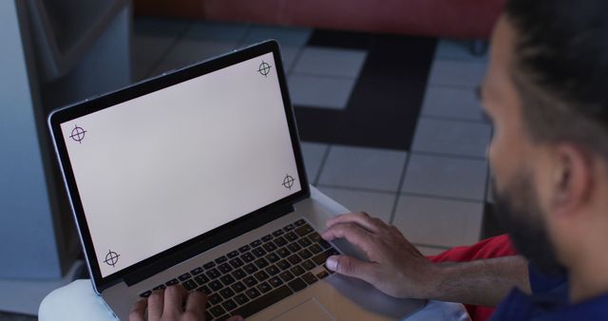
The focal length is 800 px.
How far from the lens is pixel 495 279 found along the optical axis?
1137 mm

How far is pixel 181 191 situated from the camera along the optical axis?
1171 millimetres

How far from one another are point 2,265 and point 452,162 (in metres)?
1.41

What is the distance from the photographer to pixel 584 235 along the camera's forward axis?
0.70 metres

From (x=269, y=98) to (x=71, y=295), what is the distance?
1.33ft

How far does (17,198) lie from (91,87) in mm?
522

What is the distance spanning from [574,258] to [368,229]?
456 mm

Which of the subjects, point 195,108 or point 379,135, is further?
point 379,135

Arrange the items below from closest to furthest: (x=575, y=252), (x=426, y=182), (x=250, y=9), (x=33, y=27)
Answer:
(x=575, y=252) → (x=33, y=27) → (x=426, y=182) → (x=250, y=9)

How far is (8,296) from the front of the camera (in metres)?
2.08

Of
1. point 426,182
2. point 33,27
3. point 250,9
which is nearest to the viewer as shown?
point 33,27

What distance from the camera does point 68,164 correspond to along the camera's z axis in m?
1.06

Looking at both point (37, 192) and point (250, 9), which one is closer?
point (37, 192)

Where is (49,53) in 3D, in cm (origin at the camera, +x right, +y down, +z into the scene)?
(-61, -26, 192)

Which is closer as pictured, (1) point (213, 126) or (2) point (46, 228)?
(1) point (213, 126)

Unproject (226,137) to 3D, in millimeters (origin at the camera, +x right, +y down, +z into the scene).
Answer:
(-116, -35, 1194)

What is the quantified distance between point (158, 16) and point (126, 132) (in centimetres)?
252

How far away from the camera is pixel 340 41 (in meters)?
3.44

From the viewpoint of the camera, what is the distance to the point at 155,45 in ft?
11.3

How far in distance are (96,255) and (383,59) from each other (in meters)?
2.34

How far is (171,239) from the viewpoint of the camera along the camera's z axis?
3.80ft

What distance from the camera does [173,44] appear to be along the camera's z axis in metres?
3.44

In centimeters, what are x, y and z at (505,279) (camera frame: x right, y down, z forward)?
(29, 17, 114)
